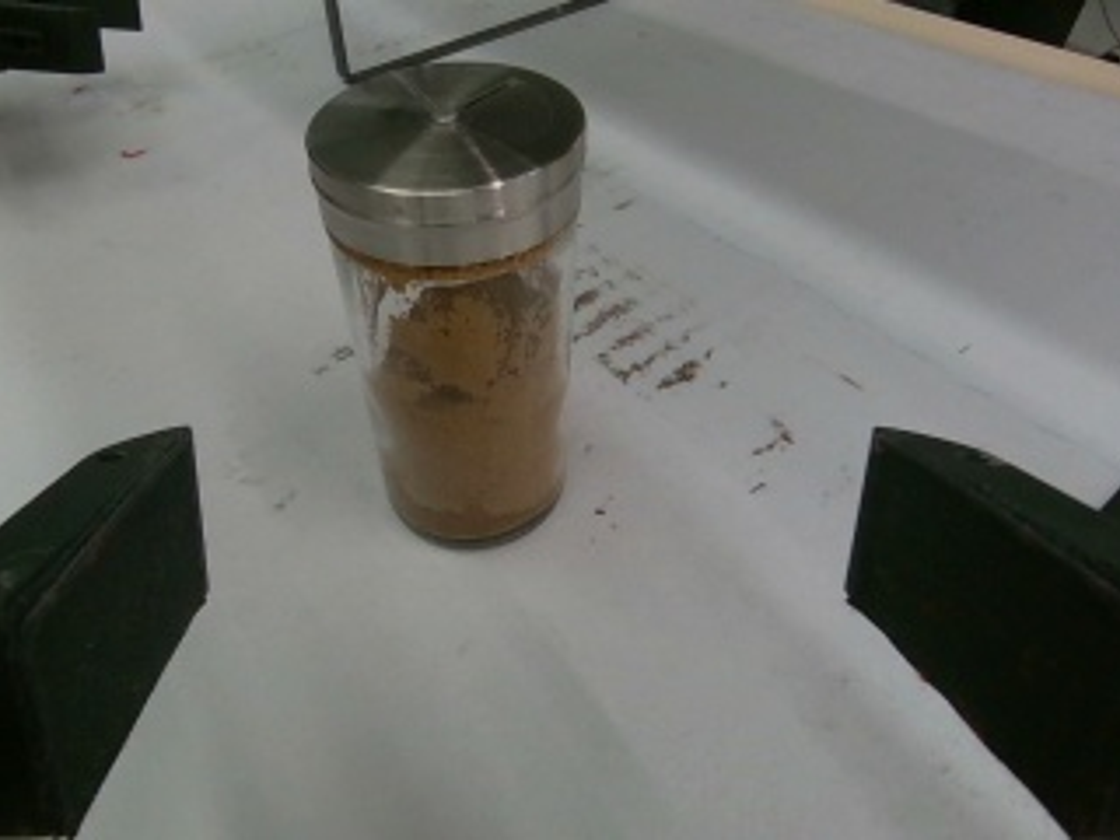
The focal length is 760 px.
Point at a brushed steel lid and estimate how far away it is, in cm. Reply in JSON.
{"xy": [446, 141], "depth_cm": 12.6}
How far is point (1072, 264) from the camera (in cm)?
24.8
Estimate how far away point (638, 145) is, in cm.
32.3
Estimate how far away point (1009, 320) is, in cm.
23.2
